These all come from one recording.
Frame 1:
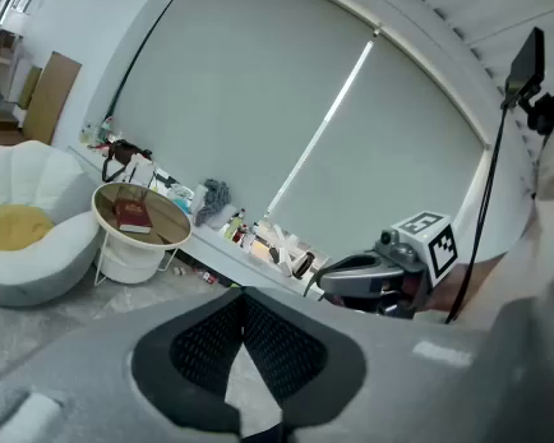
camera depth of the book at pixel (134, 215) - 82cm
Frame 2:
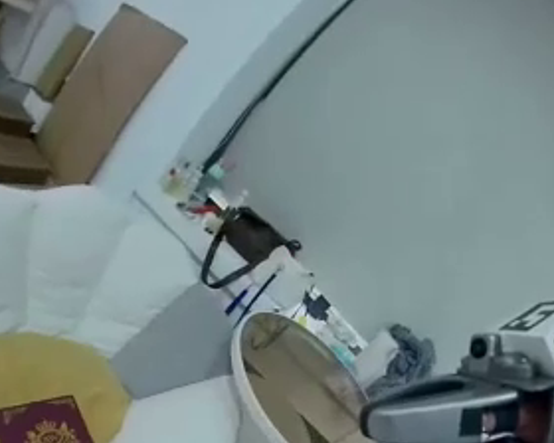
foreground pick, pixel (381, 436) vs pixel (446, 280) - Pixel (381, 436)
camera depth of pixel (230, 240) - 144cm
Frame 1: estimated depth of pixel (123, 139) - 129cm
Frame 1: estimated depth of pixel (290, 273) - 169cm
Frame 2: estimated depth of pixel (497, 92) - 121cm
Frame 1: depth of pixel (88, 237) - 70cm
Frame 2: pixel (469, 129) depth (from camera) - 124cm
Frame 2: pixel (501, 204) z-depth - 116cm
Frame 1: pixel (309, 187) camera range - 159cm
